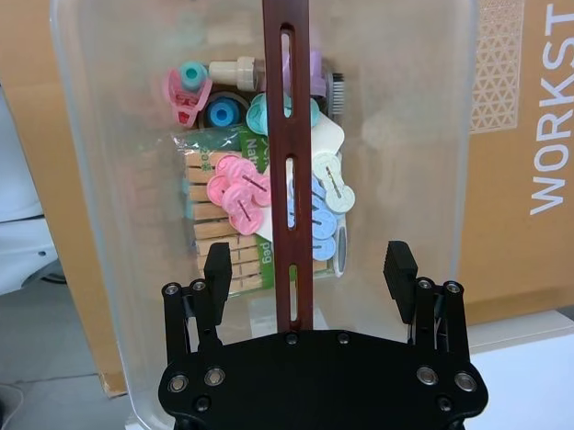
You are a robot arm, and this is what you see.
### Estimate the distance from the camera to the basket at (101, 179). Use m. Return JSON.
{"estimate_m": 0.167}

### Estimate the distance from the camera to the point at (248, 17). Use m. Return JSON.
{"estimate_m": 0.290}

### Length of the straight line joining the point at (491, 111) and the point at (70, 376) (m)? Return JSON.
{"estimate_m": 1.073}

### For the log: distance between the basket at (101, 179) and the point at (487, 95) (m)? Return JSON.
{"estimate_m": 0.344}

### Let me know the depth of the point at (487, 95). Use m. Return JSON.
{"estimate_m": 0.345}

